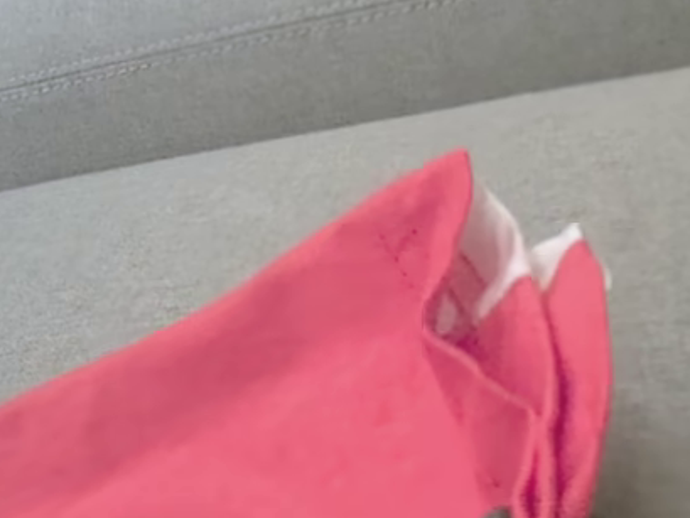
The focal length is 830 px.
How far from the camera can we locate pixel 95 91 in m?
0.505

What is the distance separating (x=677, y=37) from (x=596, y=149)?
0.198 metres

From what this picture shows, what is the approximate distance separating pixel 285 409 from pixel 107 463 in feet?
0.146

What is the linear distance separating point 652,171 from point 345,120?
0.254 m

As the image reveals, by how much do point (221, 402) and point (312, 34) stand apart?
0.293m

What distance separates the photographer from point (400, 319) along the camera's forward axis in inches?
7.11

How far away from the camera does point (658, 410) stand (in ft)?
0.527

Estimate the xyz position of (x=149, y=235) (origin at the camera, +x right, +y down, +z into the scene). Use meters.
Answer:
(-0.059, -0.005, 0.286)

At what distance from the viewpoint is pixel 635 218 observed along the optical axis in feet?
0.680

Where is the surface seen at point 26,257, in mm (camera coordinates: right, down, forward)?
(-101, 2, 304)

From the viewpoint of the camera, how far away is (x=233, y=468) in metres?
0.183

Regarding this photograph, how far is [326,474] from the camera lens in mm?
169

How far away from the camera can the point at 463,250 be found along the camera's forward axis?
162 millimetres

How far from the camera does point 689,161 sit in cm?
22.0

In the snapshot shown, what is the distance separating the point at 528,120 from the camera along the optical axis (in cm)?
26.0

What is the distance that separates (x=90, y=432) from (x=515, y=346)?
10.7 centimetres

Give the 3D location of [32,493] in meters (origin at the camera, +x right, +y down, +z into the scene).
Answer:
(-0.071, 0.054, 0.202)
